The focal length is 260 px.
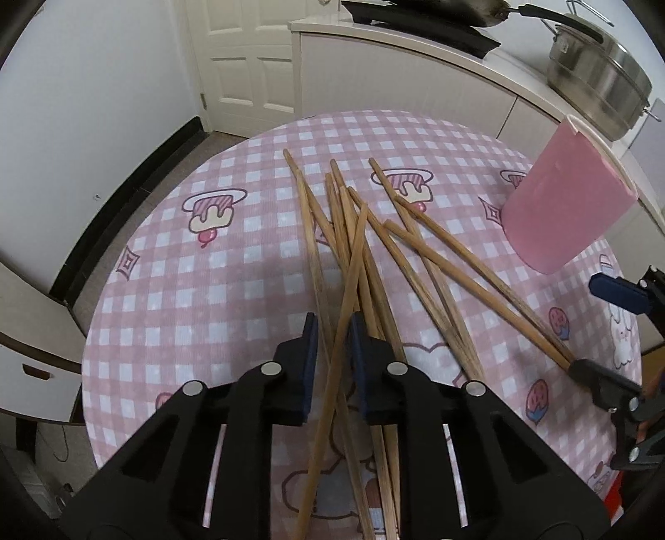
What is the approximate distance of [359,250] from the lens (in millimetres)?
158

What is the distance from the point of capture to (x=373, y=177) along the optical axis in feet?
0.647

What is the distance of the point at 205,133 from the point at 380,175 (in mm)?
1604

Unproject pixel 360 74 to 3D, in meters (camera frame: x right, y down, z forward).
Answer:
(0.045, -0.312, 0.358)

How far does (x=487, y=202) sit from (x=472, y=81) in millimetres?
251

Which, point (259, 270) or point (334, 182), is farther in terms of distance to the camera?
point (334, 182)

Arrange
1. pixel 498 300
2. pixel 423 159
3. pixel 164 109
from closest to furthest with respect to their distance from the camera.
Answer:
pixel 498 300, pixel 423 159, pixel 164 109

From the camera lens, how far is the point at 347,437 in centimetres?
10.8

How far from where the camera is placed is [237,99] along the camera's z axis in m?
1.096

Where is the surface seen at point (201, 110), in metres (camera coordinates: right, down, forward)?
(-0.797, -0.876, 1.215)

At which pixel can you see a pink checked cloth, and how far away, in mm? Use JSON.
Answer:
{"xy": [175, 291], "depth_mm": 143}

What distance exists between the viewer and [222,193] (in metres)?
0.183

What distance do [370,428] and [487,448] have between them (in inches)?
3.28

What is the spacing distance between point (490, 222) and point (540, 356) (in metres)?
0.115

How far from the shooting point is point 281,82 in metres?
0.933

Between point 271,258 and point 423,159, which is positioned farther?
point 423,159

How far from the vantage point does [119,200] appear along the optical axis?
3.261 ft

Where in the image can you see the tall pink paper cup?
(565,208)

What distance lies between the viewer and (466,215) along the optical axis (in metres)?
0.184
